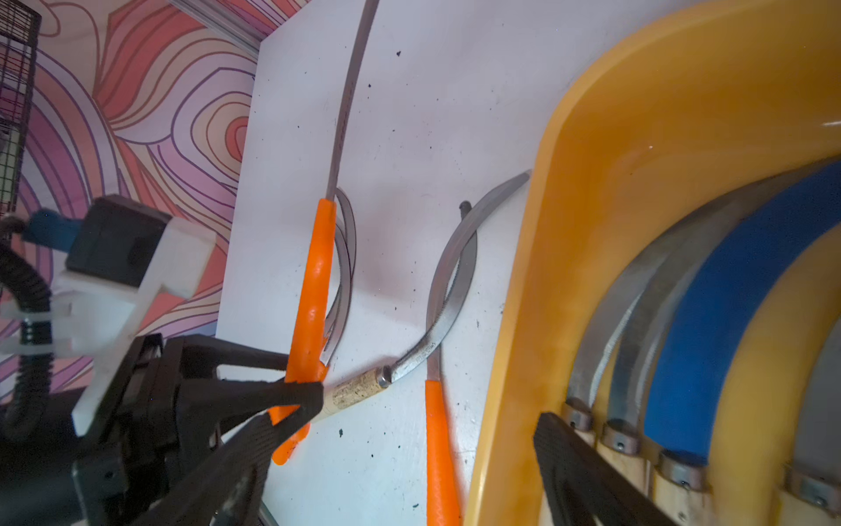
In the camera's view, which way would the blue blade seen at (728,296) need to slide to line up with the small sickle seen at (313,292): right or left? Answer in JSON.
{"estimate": "left"}
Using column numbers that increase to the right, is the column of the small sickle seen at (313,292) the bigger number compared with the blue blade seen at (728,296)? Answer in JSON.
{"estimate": "no"}
